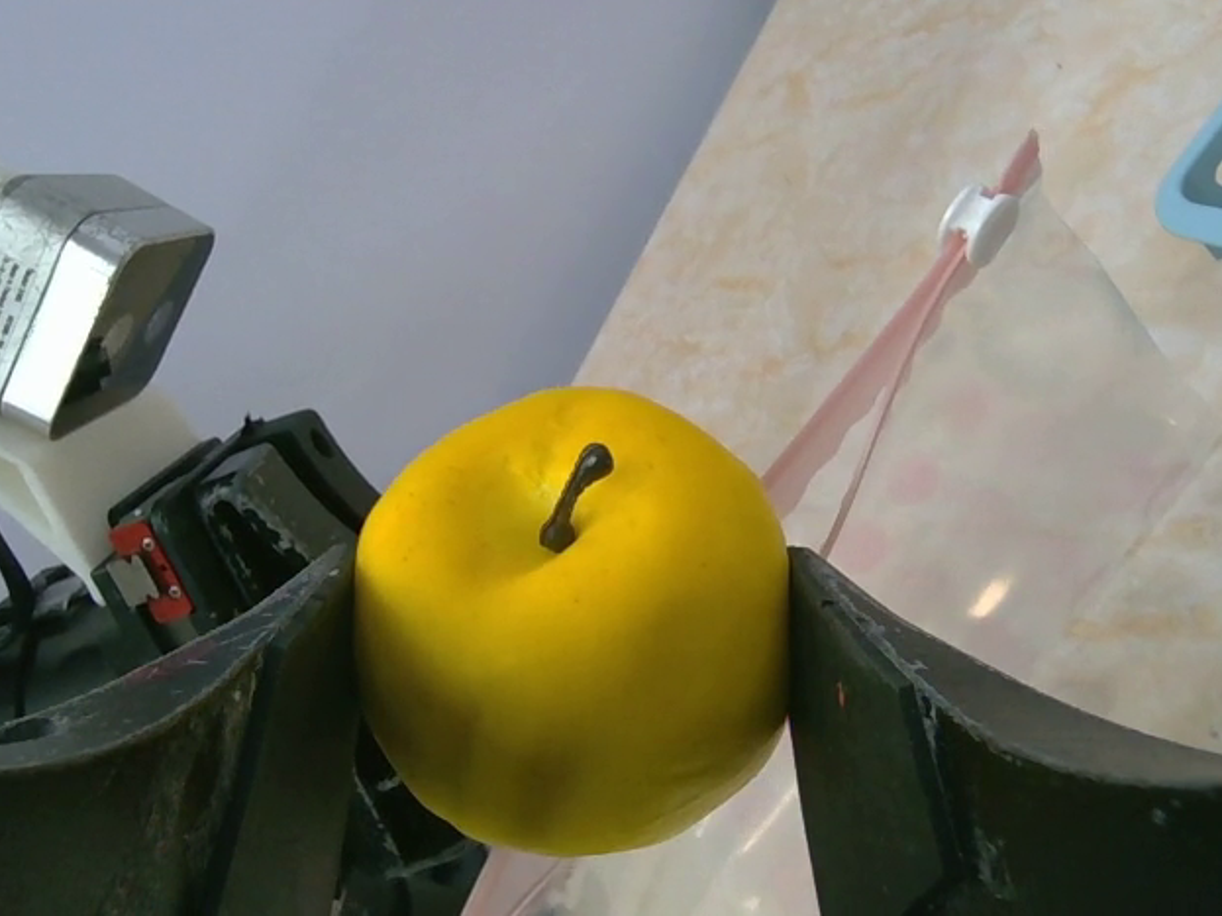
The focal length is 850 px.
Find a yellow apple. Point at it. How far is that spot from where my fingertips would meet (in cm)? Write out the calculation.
Where the fingertips would meet: pixel (583, 568), depth ≈ 14.9 cm
Yellow apple: pixel (567, 603), depth ≈ 11.6 cm
Forward = object depth − fingertip depth = 11.6 − 14.9 = -3.3 cm
Right of the fingertips ≈ -0.1 cm
Down from the fingertips ≈ 0.0 cm
Distance = √(forward² + right² + down²) = √((-3.3)² + (-0.1)² + 0.0²) = 3.3 cm
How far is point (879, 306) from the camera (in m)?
0.455
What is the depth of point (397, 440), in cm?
70.3
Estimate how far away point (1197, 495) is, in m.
0.289
